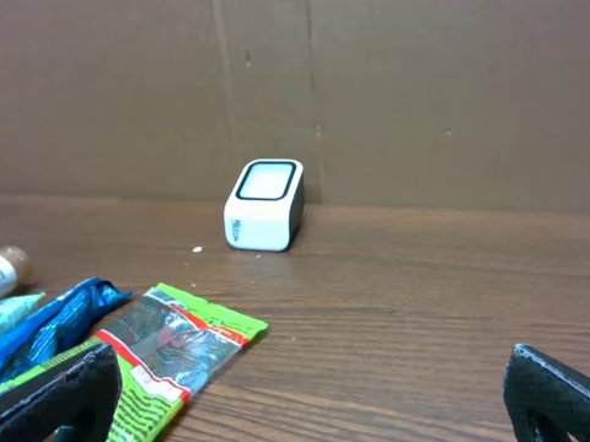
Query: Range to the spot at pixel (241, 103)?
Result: approx. 64.5 cm
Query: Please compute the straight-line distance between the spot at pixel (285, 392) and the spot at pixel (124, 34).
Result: approx. 61.6 cm
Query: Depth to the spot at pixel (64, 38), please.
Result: approx. 68.8 cm
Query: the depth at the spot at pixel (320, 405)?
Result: approx. 30.3 cm
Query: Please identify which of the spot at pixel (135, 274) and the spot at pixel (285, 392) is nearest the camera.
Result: the spot at pixel (285, 392)
